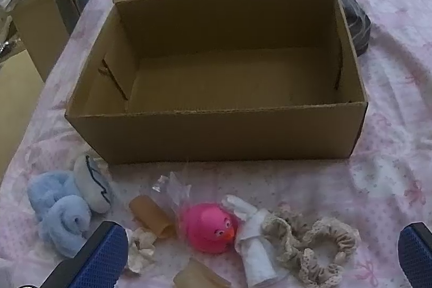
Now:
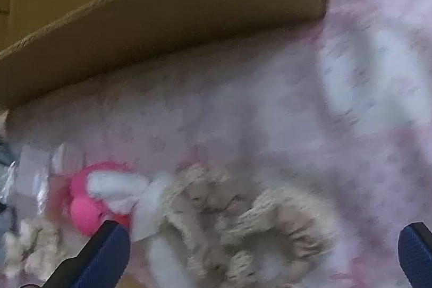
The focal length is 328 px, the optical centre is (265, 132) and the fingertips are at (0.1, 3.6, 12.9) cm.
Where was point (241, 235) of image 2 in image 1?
[312, 235]
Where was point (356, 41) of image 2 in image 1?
[367, 165]
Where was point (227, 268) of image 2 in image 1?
[299, 257]
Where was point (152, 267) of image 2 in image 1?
[249, 256]
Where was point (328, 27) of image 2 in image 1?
[352, 161]
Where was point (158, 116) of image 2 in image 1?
[260, 186]
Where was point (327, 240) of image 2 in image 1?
[356, 239]
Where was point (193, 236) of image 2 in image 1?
[280, 240]
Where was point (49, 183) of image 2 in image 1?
[181, 204]
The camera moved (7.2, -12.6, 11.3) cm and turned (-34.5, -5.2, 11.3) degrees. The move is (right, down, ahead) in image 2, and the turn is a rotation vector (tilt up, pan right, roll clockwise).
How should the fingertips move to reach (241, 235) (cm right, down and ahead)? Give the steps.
In image 1: (312, 235)
Lens distortion: small
Without the rotation = (312, 235) rotated by (34.5, 5.2, -11.3) degrees = (344, 18)
Shift in y = 18 − 235 = -217 px
Pixels from centre = 18 − 132 = -114 px
Depth = (focal length × move down − pixels from centre × move ahead) ÷ shift = (328 × (-12.6) − (-114) × 11.3) ÷ (-217) = (-4132.8 − (-1288.2)) ÷ (-217) = -2844.6 ÷ (-217) = 13.1 cm
Right of the camera ≈ -1.0 cm
Down from the camera ≈ 4.3 cm
Offset = (right, down, depth) − fingertips = (-1.0, 4.3, 13.1) − (0.1, 3.6, 12.9) = (-1.1, 0.7, 0.2) cm
Would closing now pinch that exact spot? yes
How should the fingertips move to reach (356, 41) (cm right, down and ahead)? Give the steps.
In image 1: (367, 165)
Lens distortion: small
Without the rotation = (367, 165) rotated by (34.5, 5.2, -11.3) degrees = (404, -80)
Shift in y = -80 − 41 = -121 px
Pixels from centre = -80 − 132 = -212 px
Depth = (focal length × move down − pixels from centre × move ahead) ÷ shift = (328 × (-12.6) − (-212) × 11.3) ÷ (-121) = (-4132.8 − (-2395.6)) ÷ (-121) = -1737.2 ÷ (-121) = 14.4 cm
Right of the camera ≈ 4.2 cm
Down from the camera ≈ -4.2 cm
Offset = (right, down, depth) − fingertips = (4.2, -4.2, 14.4) − (0.1, 3.6, 12.9) = (4.1, -7.8, 1.5) cm
Would closing now pinch that exact spot? no
